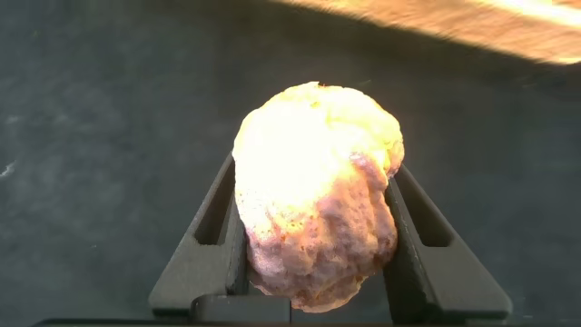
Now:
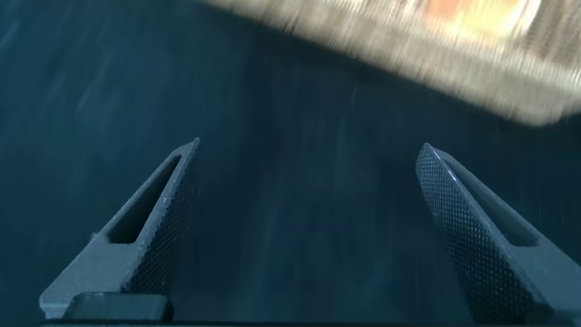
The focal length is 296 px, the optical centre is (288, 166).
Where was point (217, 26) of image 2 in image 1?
[162, 27]
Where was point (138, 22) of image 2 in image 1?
[37, 45]
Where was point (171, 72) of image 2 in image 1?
[120, 112]
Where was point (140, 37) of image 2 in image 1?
[51, 70]
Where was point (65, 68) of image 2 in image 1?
out of view
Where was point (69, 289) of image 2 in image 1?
on the gripper
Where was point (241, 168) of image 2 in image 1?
hidden
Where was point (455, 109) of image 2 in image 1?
[484, 75]
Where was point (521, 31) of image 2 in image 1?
out of view
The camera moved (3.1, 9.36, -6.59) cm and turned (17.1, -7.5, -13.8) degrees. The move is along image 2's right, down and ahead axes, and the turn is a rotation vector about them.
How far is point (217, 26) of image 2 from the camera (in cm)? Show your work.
Same point in image 1: (162, 27)
Lens distortion: small
With the camera's turn undone = (162, 27) rotated by (-17.1, 7.5, 13.8) degrees = (237, 109)
Shift in y = 109 − 26 = 83 px
Pixels from centre = 109 − 166 = -57 px
Depth = (focal length × move down − pixels from centre × move ahead) ÷ shift = (296 × 9.36 − (-57) × (-6.59)) ÷ 83 = (2770.56 − 375.63) ÷ 83 = 2394.93 ÷ 83 = 28.9 cm
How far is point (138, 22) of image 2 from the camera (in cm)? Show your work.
Same point in image 1: (37, 45)
Lens distortion: small
With the camera's turn undone = (37, 45) rotated by (-17.1, 7.5, 13.8) degrees = (135, 103)
Shift in y = 103 − 22 = 81 px
Pixels from centre = 103 − 166 = -63 px
Depth = (focal length × move down − pixels from centre × move ahead) ÷ shift = (296 × 9.36 − (-63) × (-6.59)) ÷ 81 = (2770.56 − 415.17) ÷ 81 = 2355.39 ÷ 81 = 29.1 cm
